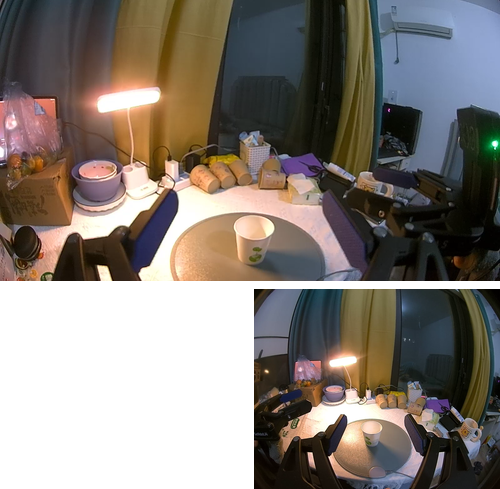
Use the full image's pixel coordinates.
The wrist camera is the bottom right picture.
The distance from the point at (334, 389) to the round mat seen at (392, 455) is 579 millimetres.
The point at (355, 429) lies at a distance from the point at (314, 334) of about 731 millimetres.
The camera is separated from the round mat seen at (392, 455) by 275 millimetres.
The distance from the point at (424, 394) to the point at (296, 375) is 948 millimetres.
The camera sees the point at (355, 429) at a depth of 398 millimetres.
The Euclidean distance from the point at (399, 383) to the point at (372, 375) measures 249 millimetres.
